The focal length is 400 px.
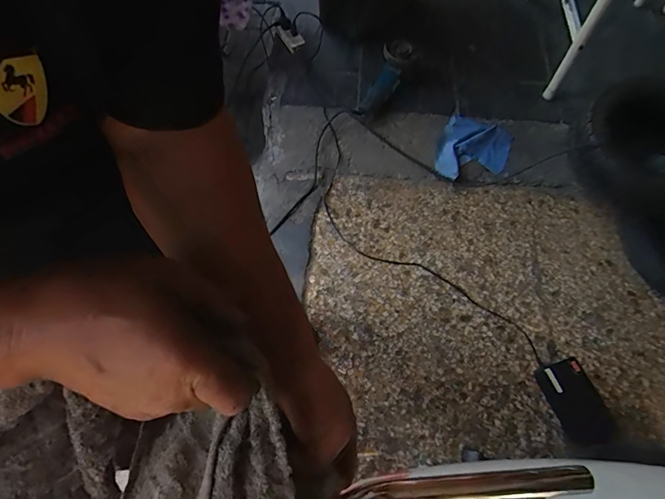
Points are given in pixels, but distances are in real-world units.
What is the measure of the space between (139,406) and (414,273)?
953 millimetres

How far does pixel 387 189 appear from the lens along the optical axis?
4.027 ft

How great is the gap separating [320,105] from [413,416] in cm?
92.0

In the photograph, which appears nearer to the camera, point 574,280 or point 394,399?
point 394,399

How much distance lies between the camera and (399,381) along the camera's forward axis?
0.97 m

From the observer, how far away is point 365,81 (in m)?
1.26

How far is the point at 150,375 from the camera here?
195mm

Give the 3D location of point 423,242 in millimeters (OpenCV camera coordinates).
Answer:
(257, -20, 1139)

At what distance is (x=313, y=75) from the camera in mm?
1304

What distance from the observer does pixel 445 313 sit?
3.449 feet

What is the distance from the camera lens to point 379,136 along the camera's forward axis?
1.25m

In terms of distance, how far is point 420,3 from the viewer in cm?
147.0

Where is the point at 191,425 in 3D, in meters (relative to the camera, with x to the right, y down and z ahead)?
(-0.093, 0.116, 0.262)

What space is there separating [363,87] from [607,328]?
0.95 m

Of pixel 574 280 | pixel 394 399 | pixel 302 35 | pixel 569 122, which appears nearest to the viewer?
pixel 394 399

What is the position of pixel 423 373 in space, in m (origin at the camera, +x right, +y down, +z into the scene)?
(0.221, 0.303, 0.978)

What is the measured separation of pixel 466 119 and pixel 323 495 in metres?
1.15

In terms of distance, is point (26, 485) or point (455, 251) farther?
point (455, 251)

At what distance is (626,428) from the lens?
0.92 m

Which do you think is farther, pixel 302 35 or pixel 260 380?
pixel 302 35

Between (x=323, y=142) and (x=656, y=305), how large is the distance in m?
1.00

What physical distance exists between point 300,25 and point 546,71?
0.80m

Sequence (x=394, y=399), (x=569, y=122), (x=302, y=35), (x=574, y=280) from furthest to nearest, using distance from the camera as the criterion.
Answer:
1. (x=302, y=35)
2. (x=569, y=122)
3. (x=574, y=280)
4. (x=394, y=399)
